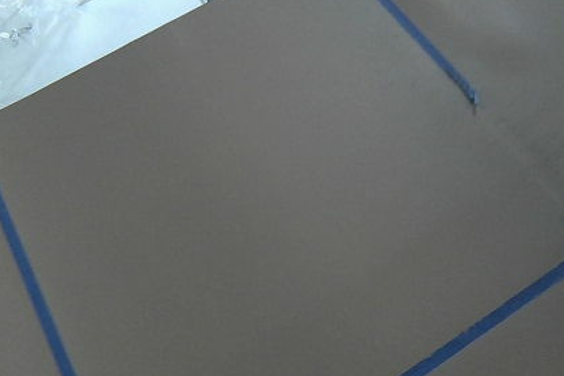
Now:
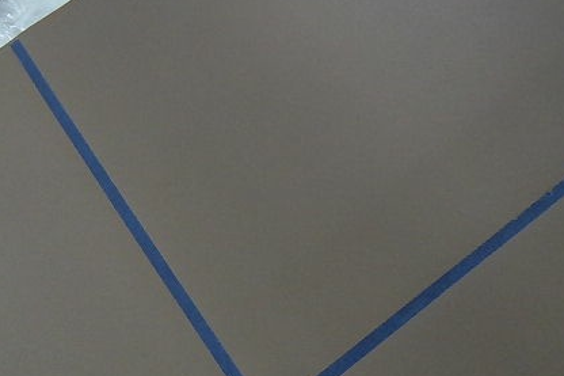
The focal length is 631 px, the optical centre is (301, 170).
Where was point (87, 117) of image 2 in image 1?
[24, 210]
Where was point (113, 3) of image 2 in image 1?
[68, 102]
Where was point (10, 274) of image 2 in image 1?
out of view
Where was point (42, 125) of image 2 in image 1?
out of view
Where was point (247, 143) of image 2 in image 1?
[175, 252]
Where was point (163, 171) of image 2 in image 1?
[88, 272]
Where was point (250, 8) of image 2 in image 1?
[198, 120]
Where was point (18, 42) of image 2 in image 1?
out of view
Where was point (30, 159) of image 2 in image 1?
out of view
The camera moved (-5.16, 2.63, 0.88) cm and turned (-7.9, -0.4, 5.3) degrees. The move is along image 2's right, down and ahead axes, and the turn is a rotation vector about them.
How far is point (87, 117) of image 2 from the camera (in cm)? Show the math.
Same point in image 1: (24, 210)
Lens distortion: small
Without the rotation = (24, 210) rotated by (7.9, 0.4, -5.3) degrees = (31, 148)
Shift in x = 31 - 87 = -56 px
Pixels from centre = 31 - 301 = -270 px
Depth = (focal length * move right - pixels from centre * move ahead) / shift = (631 * (-5.16) - (-270) * 0.88) / (-56) = (-3255.96 - (-237.6)) / (-56) = -3018.36 / (-56) = 53.9 cm
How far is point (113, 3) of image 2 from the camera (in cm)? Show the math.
Same point in image 1: (68, 102)
Lens distortion: small
Without the rotation = (68, 102) rotated by (7.9, 0.4, -5.3) degrees = (58, 35)
Shift in x = 58 - 113 = -55 px
Pixels from centre = 58 - 301 = -243 px
Depth = (focal length * move right - pixels from centre * move ahead) / shift = (631 * (-5.16) - (-243) * 0.88) / (-55) = (-3255.96 - (-213.84)) / (-55) = -3042.12 / (-55) = 55.3 cm
